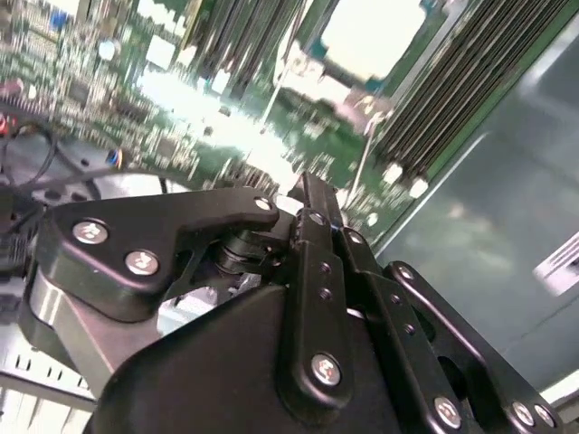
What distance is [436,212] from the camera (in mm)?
228

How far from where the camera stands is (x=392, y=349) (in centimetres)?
7.8

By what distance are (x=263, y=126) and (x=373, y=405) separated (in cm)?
18.4

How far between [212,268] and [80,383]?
0.20m

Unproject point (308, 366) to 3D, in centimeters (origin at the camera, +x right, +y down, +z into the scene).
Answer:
(0.4, 2.6, 6.1)

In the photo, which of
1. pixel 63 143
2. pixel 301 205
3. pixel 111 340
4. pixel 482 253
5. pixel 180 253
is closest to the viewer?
pixel 111 340

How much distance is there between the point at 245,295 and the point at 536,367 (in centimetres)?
12.1

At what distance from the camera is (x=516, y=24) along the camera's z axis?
0.19 m

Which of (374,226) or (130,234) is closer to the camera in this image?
(130,234)

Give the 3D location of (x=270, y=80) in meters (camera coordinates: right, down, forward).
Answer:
(-0.011, -0.079, 0.210)

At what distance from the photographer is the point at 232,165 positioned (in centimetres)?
23.9

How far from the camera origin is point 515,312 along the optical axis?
0.15m

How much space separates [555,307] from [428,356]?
0.09 m

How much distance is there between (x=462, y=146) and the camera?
22.9 centimetres

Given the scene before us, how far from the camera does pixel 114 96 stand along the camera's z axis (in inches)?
8.49

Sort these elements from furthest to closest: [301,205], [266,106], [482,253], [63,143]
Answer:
1. [63,143]
2. [266,106]
3. [482,253]
4. [301,205]

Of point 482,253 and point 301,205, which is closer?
point 301,205

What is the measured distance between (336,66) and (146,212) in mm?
156

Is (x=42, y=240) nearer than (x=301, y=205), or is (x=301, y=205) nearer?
(x=42, y=240)

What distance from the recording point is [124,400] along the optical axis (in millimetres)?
50

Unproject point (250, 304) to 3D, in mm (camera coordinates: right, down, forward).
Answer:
(-8, 19, 77)

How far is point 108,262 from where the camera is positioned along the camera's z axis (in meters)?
0.07

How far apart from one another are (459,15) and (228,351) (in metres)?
0.21
